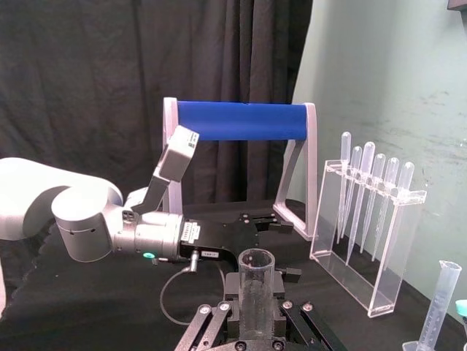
Is it the test tube at (255, 261) or the blue padded bar at (217, 121) that's farther from the camera? the blue padded bar
What's the blue padded bar at (217, 121)'s width? 6.8 cm
How far is the blue padded bar at (217, 121) to the test tube at (255, 261)? 40.2 cm
